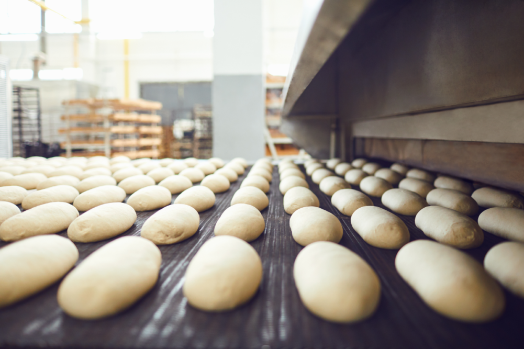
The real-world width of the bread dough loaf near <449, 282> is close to 8 centimetres.
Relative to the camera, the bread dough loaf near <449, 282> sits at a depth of 43 centimetres.
